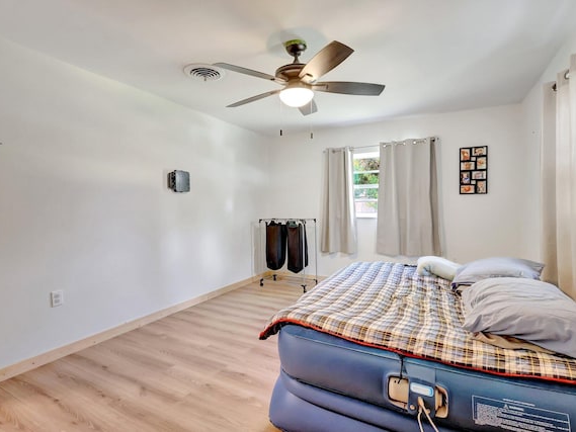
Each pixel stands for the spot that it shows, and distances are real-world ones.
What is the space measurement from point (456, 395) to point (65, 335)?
2.79 meters

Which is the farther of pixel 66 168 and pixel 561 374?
pixel 66 168

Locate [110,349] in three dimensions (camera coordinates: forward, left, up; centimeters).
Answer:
(257, 151, -114)

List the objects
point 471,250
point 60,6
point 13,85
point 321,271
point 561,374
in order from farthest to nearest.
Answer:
1. point 321,271
2. point 471,250
3. point 13,85
4. point 60,6
5. point 561,374

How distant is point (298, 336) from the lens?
152 cm

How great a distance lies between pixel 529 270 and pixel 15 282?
11.7 ft

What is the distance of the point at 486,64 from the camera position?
2.58m

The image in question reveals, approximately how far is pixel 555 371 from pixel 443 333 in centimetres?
39

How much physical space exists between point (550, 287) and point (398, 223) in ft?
8.51

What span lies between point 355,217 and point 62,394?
3772 mm

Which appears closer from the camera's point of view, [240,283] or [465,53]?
[465,53]

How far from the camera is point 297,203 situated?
498 centimetres

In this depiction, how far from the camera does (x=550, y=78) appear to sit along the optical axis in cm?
263

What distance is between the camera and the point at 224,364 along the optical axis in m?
2.31

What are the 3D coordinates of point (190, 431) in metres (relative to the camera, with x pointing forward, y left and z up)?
(1.63, 0.52, -1.16)

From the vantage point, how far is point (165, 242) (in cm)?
335

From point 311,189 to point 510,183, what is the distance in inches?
100

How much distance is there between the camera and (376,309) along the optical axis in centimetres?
176

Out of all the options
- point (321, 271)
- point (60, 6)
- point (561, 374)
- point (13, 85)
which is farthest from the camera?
point (321, 271)

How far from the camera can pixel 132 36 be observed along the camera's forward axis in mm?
2059

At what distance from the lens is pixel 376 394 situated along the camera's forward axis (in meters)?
1.30

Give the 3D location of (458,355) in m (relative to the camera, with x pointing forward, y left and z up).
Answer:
(1.25, -0.68, -0.56)

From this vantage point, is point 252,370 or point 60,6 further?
point 252,370
